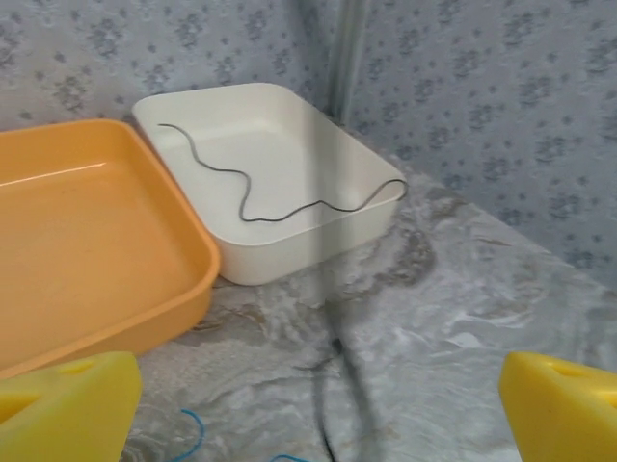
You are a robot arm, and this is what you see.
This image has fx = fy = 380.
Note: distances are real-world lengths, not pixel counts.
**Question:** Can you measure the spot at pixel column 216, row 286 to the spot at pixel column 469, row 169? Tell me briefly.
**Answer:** Straight line: 475 millimeters.

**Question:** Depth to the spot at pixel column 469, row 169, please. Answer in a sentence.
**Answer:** The camera is 649 millimeters from the spot at pixel column 469, row 169.

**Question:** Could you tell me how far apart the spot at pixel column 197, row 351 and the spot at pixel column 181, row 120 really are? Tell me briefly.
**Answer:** Approximately 392 millimeters.

